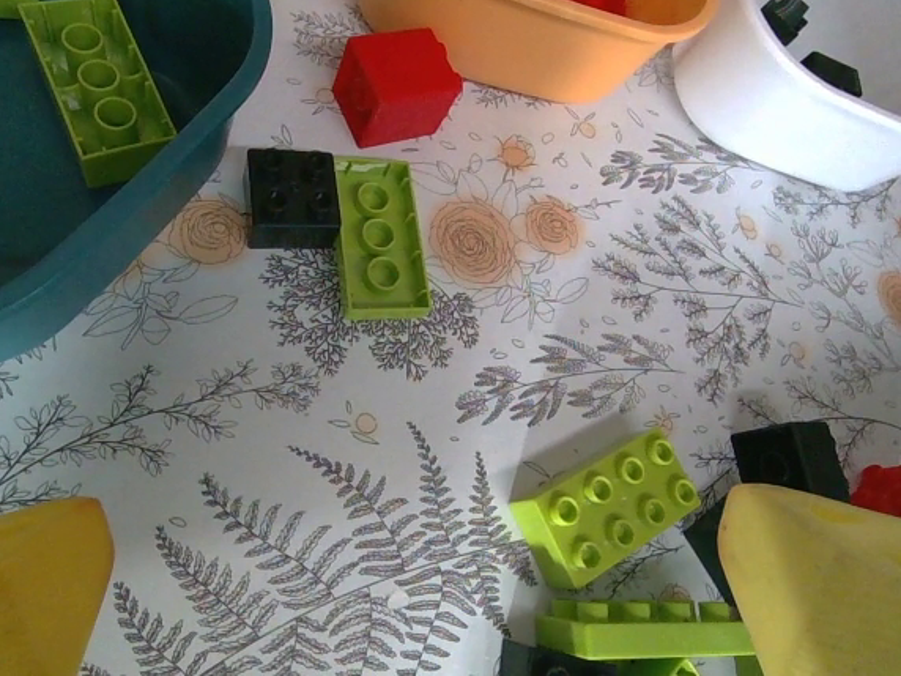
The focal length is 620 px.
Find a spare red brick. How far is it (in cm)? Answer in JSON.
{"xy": [394, 85], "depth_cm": 23.7}
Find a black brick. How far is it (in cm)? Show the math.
Position in the image: (290, 197)
Endpoints: (292, 150), (292, 248)
Apparent size = 248 - 150 = 98 px
Actual size: about 3.6 cm
Distance = focal length * actual size / apparent size = 620 * 3.6 / 98 = 22.8 cm
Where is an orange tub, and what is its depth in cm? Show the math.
Position in the image: (555, 46)
Endpoints: (363, 11), (712, 11)
Apparent size = 712 - 363 = 349 px
Actual size: about 15.1 cm
Distance = focal length * actual size / apparent size = 620 * 15.1 / 349 = 26.8 cm
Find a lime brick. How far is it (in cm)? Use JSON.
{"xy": [381, 235], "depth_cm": 23.8}
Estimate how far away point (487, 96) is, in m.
0.29
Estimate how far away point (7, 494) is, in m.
0.18
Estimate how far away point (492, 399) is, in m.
0.24
